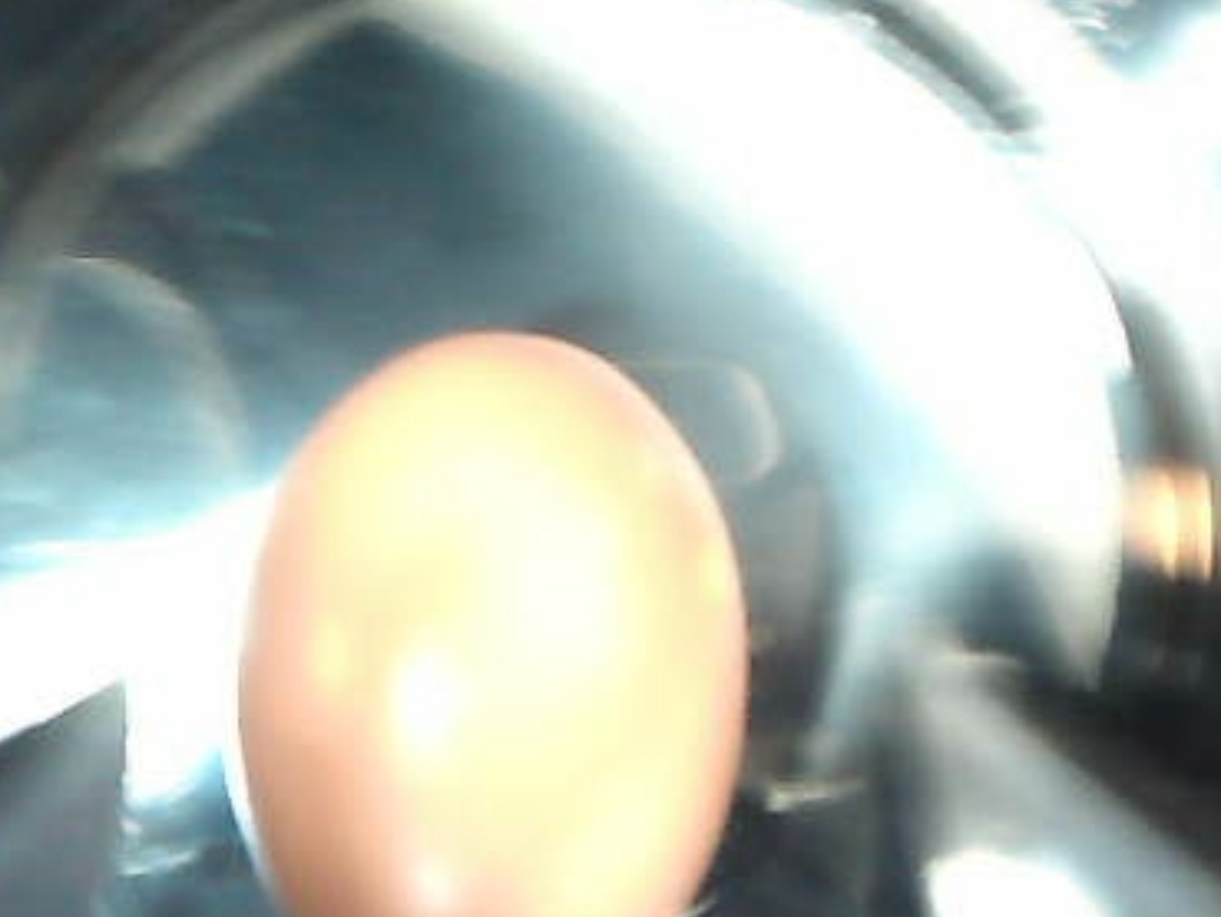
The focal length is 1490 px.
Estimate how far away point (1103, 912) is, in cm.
9.6
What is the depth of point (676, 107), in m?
0.169
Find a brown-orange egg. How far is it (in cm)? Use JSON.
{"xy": [491, 680], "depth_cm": 11.8}
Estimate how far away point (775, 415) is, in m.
0.168
